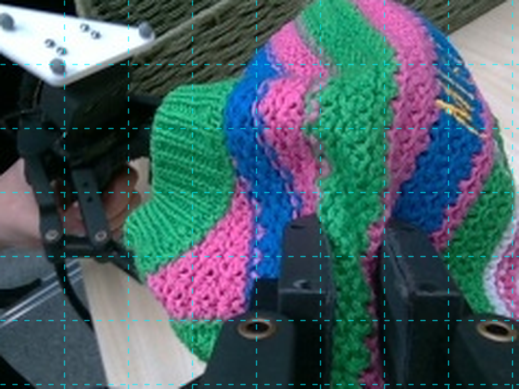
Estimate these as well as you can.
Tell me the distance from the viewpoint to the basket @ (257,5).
333mm.
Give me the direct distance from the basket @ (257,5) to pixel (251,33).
20mm.
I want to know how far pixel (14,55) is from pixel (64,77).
26mm.
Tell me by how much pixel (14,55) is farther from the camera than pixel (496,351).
177mm.
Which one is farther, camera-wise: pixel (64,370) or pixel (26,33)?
Pixel (64,370).
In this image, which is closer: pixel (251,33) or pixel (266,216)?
Pixel (266,216).
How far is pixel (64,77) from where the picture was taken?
235mm.
